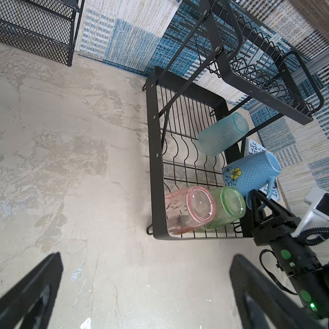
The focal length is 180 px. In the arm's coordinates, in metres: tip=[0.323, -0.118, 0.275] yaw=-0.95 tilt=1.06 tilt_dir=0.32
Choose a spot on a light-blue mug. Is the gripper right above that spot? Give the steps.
Light-blue mug: at (249, 173)
Spot straight below the gripper: (71, 268)
Error right in the image ≈ 0.335 m
Error up in the image ≈ 0.180 m
Image right, in the arm's axes = (cos(yaw), sin(yaw)) = (cos(-0.95), sin(-0.95)) = (0.582, -0.813)
Image up, in the arm's axes = (-sin(yaw), cos(yaw)) = (0.813, 0.582)
Move = error right · image right + error up · image up = 0.335 · (0.582, -0.813) + 0.180 · (0.813, 0.582) = (0.341, -0.168) m
Target = tip + move = (0.323, -0.118) + (0.341, -0.168) = (0.664, -0.286) m
Distance to move = √(0.341² + (-0.168)²) = 0.380 m
Lined up (within 0.02 m)? 0.380 ≥ 0.02, so no
